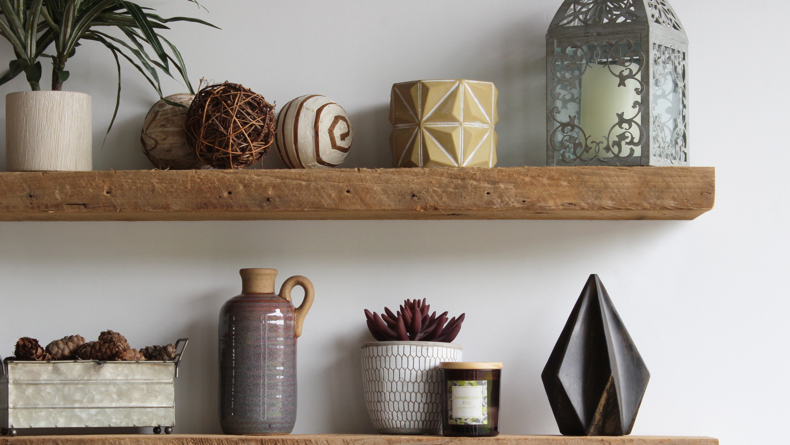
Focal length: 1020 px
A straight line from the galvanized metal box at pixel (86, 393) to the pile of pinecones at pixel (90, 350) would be 0.2 ft long.
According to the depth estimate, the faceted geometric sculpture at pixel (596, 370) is 4.4 ft from the camera.
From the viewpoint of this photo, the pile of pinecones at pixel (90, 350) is 4.5 ft away.
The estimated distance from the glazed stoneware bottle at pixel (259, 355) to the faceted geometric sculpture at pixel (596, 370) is 1.5 ft.
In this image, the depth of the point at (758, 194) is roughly 4.8 ft.
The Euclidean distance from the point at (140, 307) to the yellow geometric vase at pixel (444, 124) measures 1.6 ft.
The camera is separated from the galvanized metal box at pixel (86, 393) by 4.4 ft.
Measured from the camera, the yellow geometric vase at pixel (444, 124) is 4.4 ft away.
